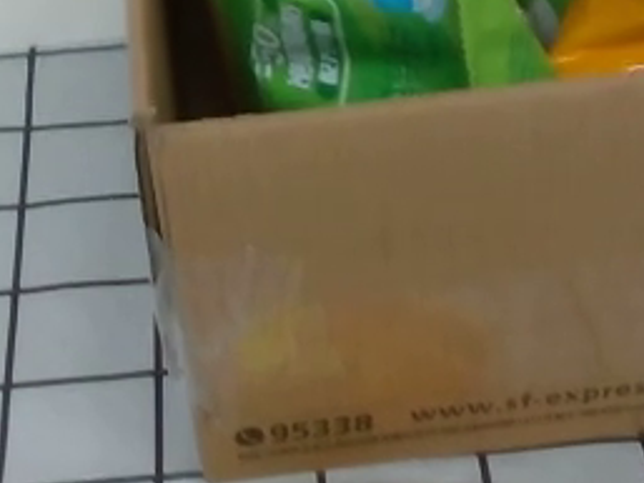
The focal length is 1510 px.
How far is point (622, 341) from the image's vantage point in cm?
42.4

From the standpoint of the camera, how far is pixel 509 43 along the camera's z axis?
1.282 ft

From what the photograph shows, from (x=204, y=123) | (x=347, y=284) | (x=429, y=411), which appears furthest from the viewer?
(x=429, y=411)

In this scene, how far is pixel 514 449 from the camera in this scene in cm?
46.6

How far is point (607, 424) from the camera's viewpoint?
1.509ft

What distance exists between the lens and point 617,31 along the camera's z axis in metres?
0.417

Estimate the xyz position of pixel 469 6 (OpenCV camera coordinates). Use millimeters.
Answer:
(38, -61, 390)

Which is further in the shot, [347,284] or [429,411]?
[429,411]

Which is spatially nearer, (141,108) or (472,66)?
(141,108)

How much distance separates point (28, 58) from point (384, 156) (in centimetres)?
29.0

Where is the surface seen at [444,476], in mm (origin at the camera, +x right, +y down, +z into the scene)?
(37, 71, 463)

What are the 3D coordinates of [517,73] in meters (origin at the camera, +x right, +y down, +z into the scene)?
(0.051, -0.044, 0.391)

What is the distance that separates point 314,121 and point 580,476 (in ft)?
0.558

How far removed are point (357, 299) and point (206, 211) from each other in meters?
0.054

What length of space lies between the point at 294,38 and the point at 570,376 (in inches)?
4.89

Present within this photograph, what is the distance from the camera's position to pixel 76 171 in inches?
22.10

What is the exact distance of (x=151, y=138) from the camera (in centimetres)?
34.5

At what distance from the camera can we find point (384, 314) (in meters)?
0.400

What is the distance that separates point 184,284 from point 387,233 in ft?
0.173

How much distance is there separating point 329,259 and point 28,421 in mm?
151

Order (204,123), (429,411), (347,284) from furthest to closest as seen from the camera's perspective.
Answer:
(429,411), (347,284), (204,123)

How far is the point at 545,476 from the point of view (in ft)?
1.515
